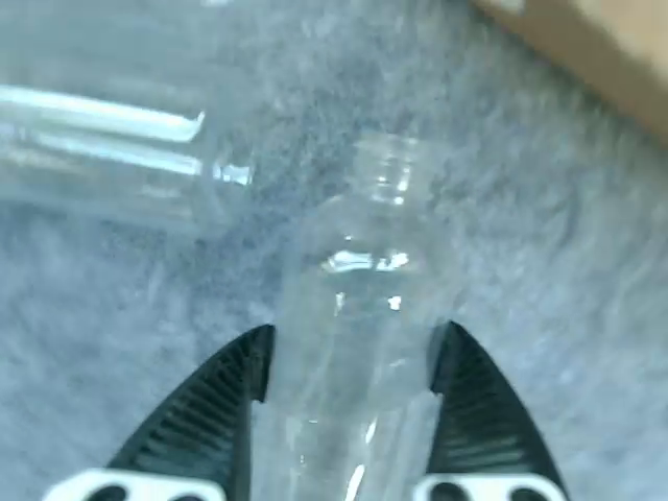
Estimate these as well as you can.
Prompt: how far is it the box wall at 585,42 to the surface at 236,28
Response: 0.087m

Prompt: How far back from the lens is the surface at 479,297?
Response: 0.138m

Prompt: Estimate the distance that separates the surface at 52,371 and the surface at 602,337.
Response: 0.176m

Prompt: hey which is further back, the surface at 517,125 or the box wall at 585,42
Response: the surface at 517,125

Prompt: From the camera, how far is the surface at 236,28?
Response: 0.129m

Prompt: Find the distance between the surface at 58,190 and the camera.
Response: 0.146m

Prompt: how about the surface at 72,222, is it farther than 0.2m from the camera
Response: no

Prompt: What depth would a depth sensor at the camera report for the surface at 602,337?
Response: 0.137m

